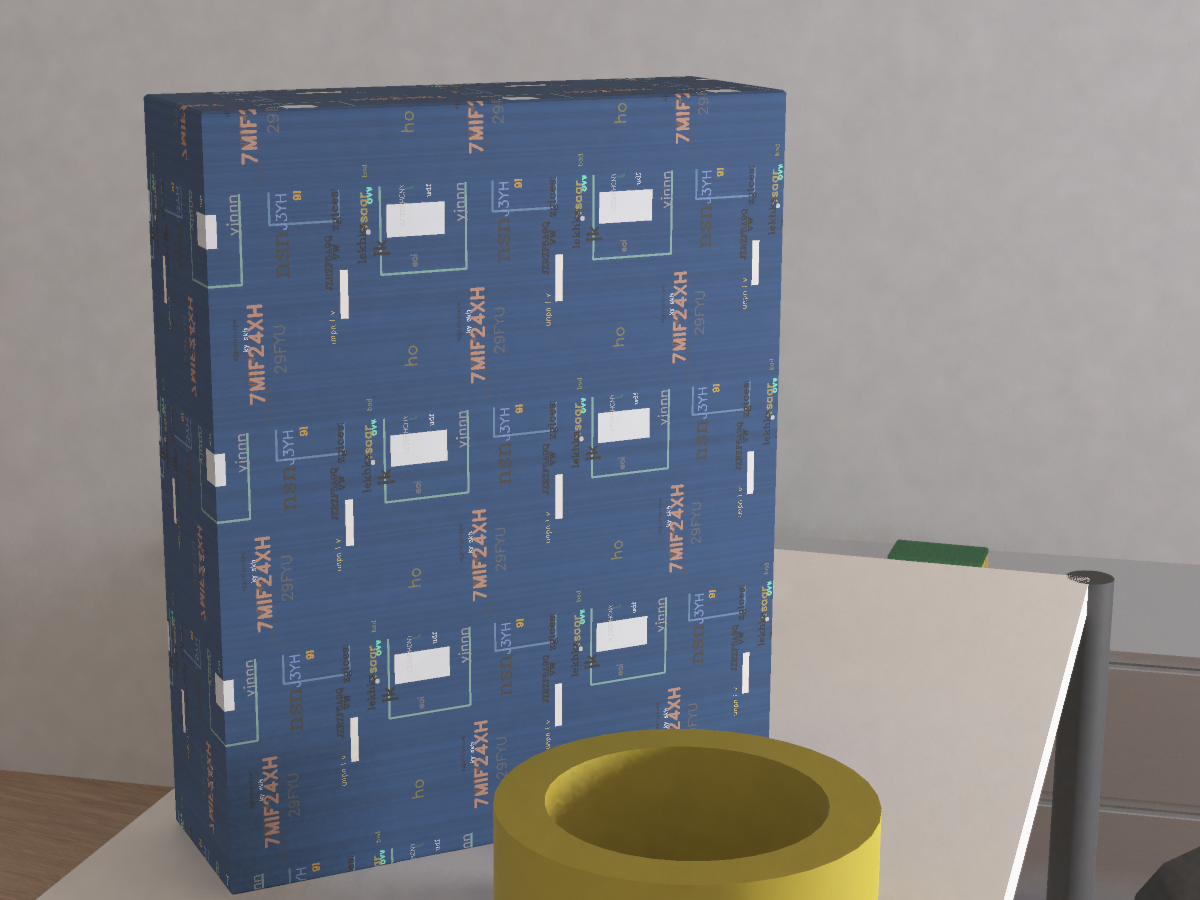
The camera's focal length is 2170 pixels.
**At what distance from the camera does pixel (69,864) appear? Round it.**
3.36 m

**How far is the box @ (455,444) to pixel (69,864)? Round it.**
2.91 m

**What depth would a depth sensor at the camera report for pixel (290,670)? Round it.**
0.62 m

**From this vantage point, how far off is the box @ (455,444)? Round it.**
0.63 m

